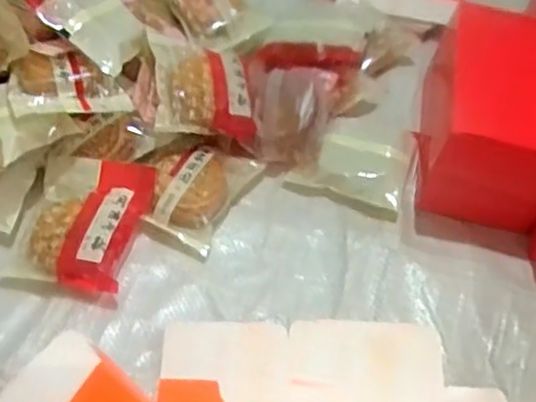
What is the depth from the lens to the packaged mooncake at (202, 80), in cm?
59.6
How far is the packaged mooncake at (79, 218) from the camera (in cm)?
55.8
